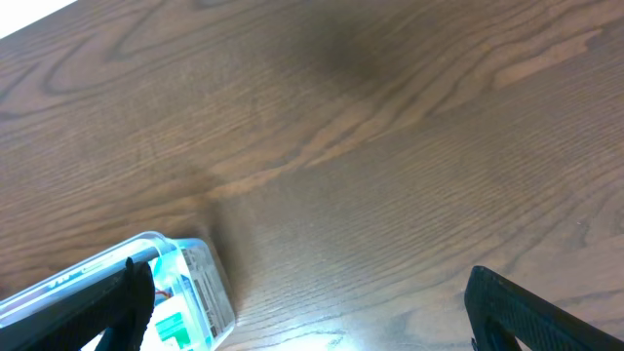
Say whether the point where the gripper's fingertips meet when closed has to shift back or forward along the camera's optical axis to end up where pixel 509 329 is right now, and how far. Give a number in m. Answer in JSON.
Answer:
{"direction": "back", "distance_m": 0.018}

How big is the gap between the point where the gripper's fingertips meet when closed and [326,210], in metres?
0.26

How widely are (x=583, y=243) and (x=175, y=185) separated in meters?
0.44

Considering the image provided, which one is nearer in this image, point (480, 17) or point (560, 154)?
point (560, 154)

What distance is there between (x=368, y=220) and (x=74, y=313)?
0.30 meters

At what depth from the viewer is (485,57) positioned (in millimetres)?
344

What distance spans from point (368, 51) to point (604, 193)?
282 mm

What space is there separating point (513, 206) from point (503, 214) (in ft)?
0.04

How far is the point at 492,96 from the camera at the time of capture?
1.109ft

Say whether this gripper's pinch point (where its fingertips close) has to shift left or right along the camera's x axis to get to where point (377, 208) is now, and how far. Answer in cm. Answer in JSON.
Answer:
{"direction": "right", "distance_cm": 7.5}

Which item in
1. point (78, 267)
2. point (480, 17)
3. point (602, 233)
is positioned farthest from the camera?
point (480, 17)

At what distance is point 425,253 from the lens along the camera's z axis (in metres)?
0.33

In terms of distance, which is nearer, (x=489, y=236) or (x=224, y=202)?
(x=489, y=236)

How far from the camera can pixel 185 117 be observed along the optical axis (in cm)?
39.2

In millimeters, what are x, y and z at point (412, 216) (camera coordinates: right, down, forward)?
(110, 45, 336)

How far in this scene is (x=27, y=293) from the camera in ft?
0.94

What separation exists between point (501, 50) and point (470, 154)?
12.1 cm

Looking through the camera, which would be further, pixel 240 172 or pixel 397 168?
pixel 240 172

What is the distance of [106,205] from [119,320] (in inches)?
15.01

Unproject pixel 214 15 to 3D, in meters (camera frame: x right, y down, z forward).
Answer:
(-0.122, -0.204, 0.404)

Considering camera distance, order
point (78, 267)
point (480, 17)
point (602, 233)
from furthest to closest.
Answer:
point (480, 17), point (602, 233), point (78, 267)

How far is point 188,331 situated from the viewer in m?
0.29

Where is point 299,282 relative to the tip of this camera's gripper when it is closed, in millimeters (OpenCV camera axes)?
(-10, 84, 252)

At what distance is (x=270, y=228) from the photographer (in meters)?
0.36

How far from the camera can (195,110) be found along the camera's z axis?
0.39 metres

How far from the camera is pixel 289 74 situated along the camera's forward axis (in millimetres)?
378

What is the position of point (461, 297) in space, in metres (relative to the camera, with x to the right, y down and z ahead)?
(0.155, 0.126, 0.319)
